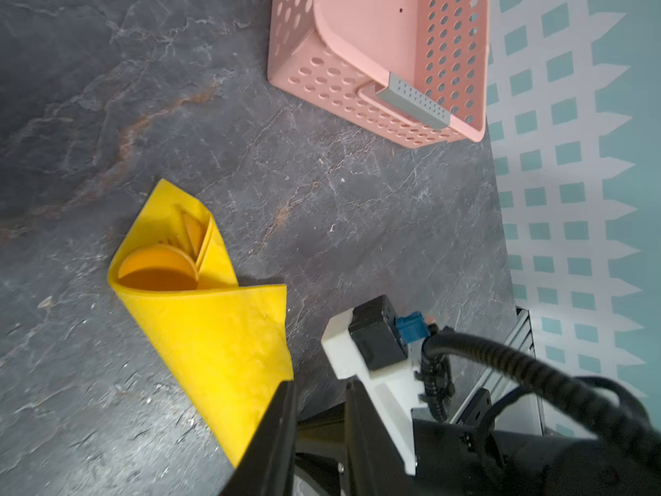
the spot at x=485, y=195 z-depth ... 47 centimeters
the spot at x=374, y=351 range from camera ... 17 centimeters
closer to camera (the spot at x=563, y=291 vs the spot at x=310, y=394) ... the spot at x=310, y=394
